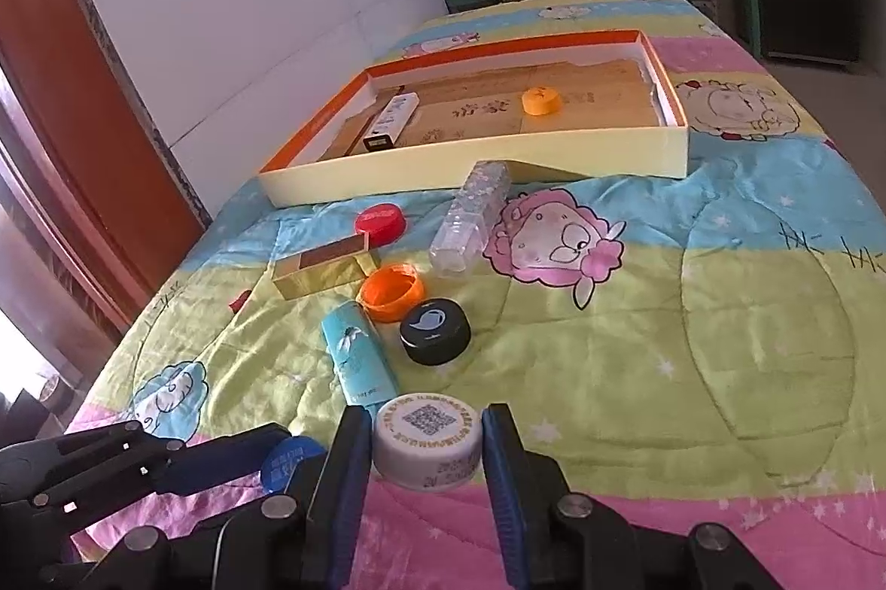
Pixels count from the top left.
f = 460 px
(1) Considering the gripper fingers open to 1.2 centimetres, is the black round lid too wide to fit between them? (Y/N)
Solution: Y
(2) To land on the orange cap at pixel column 389, row 290, should the QR code move up or down on screen?
Solution: Up
(3) As the camera sees it, how much left or right, up or down, and forward or back does the black round lid at pixel column 435, row 331 need to travel to get to the orange cap at pixel column 389, row 290? (in centimeters) No need to be exact.
Solution: 2 centimetres left / 2 centimetres up / 4 centimetres forward
(4) Imagine the robot picked up the orange cap at pixel column 389, row 290 and placed it at the QR code. Would it have moved the object closer to the camera or farther from the camera?
Solution: Closer
